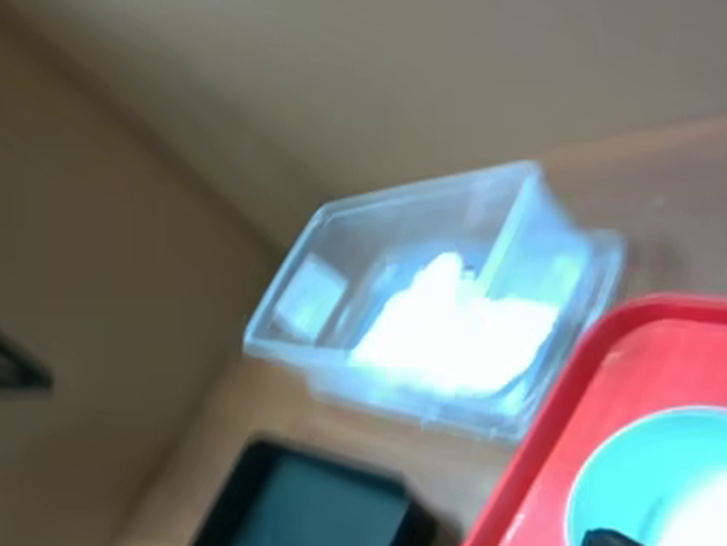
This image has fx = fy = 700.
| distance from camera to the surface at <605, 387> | 51 cm |
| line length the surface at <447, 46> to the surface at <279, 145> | 34 cm |
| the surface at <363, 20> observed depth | 68 cm |
